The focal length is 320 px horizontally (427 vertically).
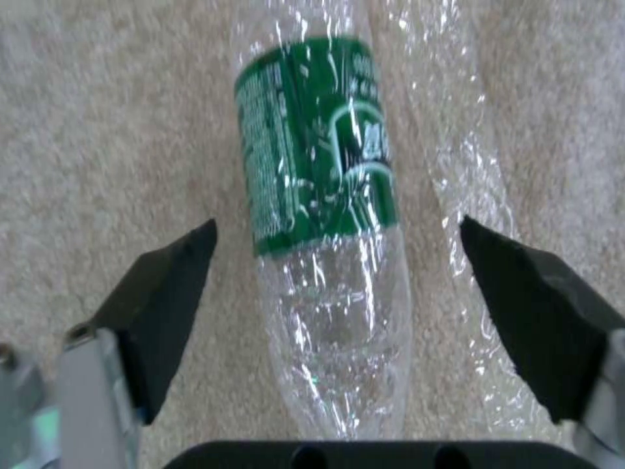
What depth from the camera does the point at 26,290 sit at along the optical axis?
14.2cm

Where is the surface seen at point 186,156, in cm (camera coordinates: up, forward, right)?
(2.8, 15.2, -6.1)

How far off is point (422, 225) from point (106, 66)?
0.165 metres

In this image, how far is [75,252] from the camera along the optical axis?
14.5cm

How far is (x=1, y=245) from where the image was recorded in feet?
0.469

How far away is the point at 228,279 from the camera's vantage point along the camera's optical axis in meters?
0.149

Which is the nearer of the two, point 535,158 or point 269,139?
point 269,139

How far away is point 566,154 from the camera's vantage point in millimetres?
168

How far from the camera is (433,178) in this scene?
0.529ft

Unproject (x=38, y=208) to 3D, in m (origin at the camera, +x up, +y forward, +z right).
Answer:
(0.009, 0.145, -0.127)

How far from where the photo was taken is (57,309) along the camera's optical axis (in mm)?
143

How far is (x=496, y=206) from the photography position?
163 mm

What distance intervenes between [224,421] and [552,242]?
0.576 feet

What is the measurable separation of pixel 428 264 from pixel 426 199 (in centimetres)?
2.4

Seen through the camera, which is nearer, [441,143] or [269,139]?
[269,139]

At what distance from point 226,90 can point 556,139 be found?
0.173 meters

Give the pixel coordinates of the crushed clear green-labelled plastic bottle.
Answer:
(326, 214)

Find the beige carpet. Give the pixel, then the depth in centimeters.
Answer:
(97, 131), 15.0 centimeters
